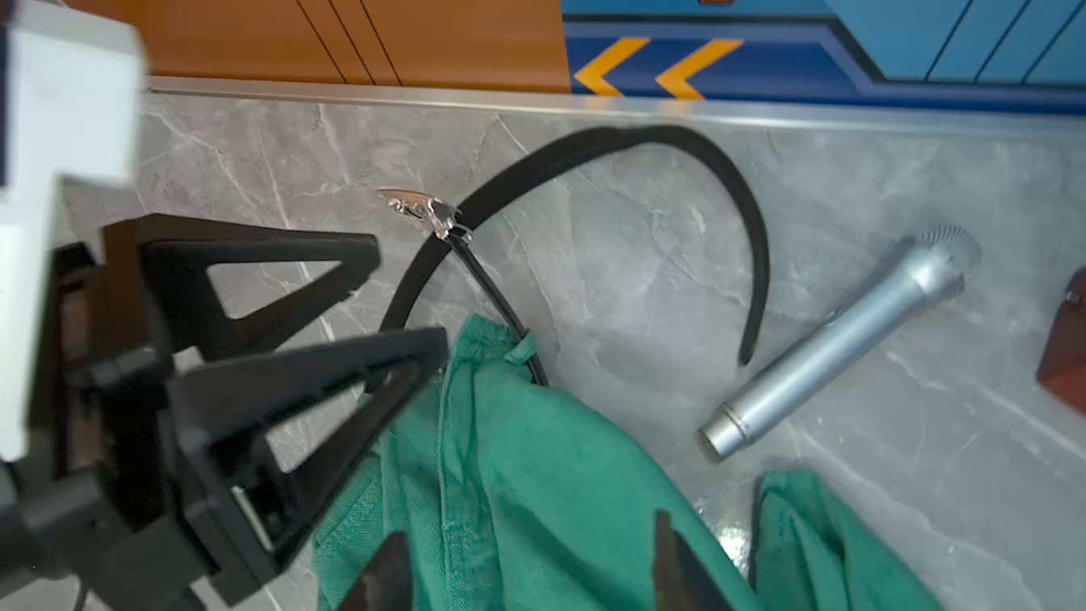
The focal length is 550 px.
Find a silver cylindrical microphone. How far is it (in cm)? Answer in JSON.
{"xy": [932, 263], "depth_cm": 38.2}
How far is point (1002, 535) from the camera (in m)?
0.34
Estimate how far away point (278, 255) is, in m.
0.20
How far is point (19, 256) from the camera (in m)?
0.11
